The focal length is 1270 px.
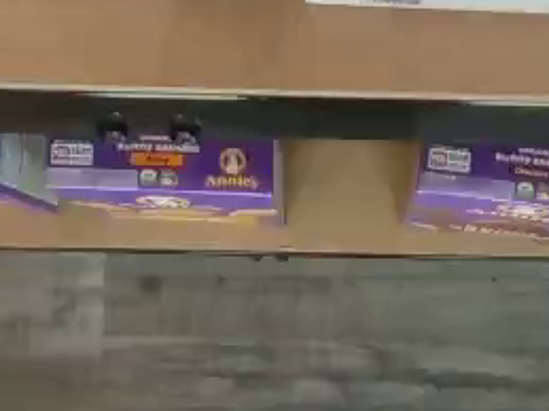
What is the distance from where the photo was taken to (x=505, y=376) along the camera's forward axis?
3.283 feet

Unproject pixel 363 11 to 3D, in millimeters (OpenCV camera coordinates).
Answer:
(21, -47, 306)

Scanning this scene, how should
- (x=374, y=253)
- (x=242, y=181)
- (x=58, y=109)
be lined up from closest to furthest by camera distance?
1. (x=58, y=109)
2. (x=242, y=181)
3. (x=374, y=253)

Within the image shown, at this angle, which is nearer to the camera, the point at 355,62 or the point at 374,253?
the point at 355,62

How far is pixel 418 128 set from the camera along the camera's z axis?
34.6 centimetres

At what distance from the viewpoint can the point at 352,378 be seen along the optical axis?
100.7cm

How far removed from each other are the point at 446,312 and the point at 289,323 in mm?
125

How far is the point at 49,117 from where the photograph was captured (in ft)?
1.150

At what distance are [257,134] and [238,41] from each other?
2.36 inches

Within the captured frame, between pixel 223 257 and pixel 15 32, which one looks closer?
pixel 15 32

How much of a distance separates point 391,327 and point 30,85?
725 mm

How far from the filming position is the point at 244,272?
3.346 feet

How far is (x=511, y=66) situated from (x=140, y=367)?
2.458ft

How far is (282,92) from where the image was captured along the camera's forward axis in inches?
12.07

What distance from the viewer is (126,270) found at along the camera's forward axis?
1025mm

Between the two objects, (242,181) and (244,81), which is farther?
(242,181)

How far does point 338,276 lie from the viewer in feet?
3.332

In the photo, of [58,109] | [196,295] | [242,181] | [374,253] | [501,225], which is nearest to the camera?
[58,109]

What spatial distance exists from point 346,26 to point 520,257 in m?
0.709

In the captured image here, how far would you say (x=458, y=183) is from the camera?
0.750m

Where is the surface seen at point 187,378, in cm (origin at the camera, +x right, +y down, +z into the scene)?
(-6.9, 13.7, 101.4)

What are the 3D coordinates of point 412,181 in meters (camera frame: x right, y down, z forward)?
(0.086, -0.015, 0.789)
